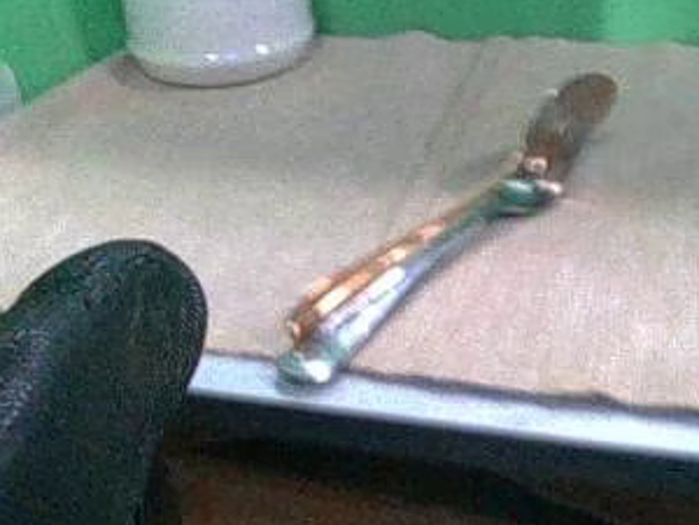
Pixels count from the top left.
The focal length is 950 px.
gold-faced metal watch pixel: Not in view.
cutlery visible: Yes.
